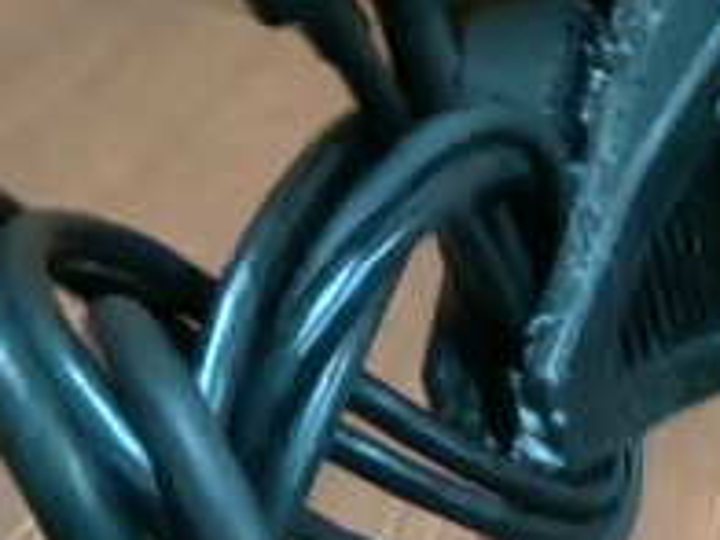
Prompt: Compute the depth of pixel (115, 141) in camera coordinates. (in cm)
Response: 86.0 cm

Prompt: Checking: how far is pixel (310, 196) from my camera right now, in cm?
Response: 12.6 cm

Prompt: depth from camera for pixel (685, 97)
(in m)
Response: 0.165 m

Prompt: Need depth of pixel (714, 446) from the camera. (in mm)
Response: 726 mm

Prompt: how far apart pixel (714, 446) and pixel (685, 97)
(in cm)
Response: 60.2 cm

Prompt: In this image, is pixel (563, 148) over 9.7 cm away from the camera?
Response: yep

